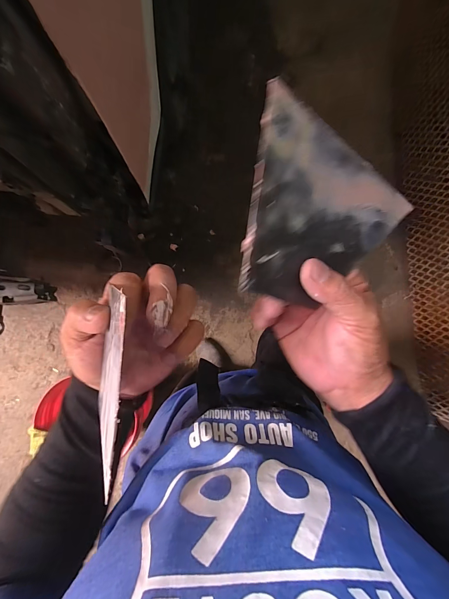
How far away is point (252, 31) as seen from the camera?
147.2cm

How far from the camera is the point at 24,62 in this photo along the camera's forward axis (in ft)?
1.24

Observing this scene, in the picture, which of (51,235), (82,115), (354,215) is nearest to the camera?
(354,215)

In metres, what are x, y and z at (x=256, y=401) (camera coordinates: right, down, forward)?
(0.038, 0.119, 0.336)

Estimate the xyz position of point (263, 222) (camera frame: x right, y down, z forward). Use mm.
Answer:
(22, -44, 163)

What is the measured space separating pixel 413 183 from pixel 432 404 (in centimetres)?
96.5

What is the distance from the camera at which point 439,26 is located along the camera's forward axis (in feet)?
4.07

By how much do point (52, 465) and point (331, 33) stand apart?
6.631 ft

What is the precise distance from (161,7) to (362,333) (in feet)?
4.20

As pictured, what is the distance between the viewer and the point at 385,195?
0.653 feet

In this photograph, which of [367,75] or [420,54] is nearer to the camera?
[420,54]

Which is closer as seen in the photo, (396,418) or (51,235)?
(396,418)

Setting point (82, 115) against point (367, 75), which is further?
point (367, 75)

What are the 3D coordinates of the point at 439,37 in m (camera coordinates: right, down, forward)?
(0.918, -1.117, 1.232)

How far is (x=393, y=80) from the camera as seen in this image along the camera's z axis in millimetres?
1385

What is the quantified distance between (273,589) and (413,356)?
136.3cm

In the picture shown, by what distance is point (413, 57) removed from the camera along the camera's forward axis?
1.32 metres

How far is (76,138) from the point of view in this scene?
519 millimetres

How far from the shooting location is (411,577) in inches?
6.15

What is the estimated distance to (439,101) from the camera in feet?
3.99

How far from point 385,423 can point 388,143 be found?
159.3 centimetres

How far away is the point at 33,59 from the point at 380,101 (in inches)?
62.73

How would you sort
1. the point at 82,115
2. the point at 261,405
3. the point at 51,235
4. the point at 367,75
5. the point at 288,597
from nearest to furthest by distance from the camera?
the point at 288,597, the point at 261,405, the point at 82,115, the point at 51,235, the point at 367,75
